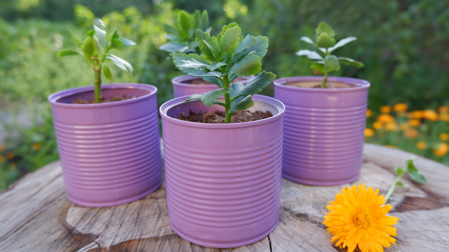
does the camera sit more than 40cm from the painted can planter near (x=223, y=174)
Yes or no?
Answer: No
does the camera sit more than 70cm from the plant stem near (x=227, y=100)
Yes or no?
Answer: No
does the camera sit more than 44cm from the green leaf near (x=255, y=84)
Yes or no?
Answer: No
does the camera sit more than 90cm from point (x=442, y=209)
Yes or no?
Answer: No
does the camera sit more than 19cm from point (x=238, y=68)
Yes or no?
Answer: Yes
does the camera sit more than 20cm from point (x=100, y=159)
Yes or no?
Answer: Yes
